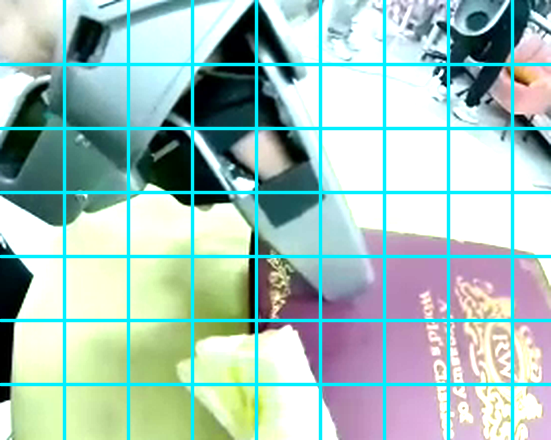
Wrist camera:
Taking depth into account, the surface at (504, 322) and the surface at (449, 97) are 110.8 inches apart.
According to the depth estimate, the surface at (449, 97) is 92.5 inches from the camera.
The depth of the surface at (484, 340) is 5.3 inches.
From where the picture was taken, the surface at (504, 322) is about 5.7 inches away.
